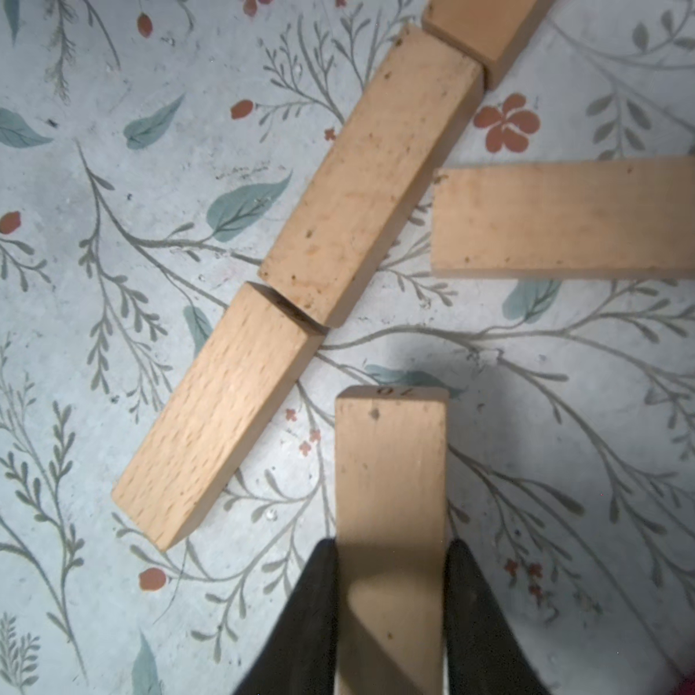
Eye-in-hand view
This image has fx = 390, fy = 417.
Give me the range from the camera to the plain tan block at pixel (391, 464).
Estimated at 83 mm.
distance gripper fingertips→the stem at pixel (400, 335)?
Approximately 56 mm.
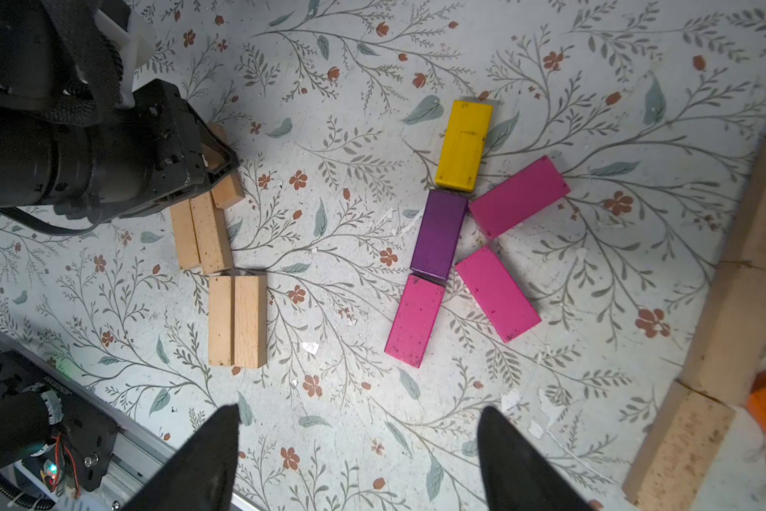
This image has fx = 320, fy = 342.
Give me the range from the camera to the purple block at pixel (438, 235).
Estimated at 243 mm.
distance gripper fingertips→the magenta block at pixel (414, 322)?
Approximately 154 mm.
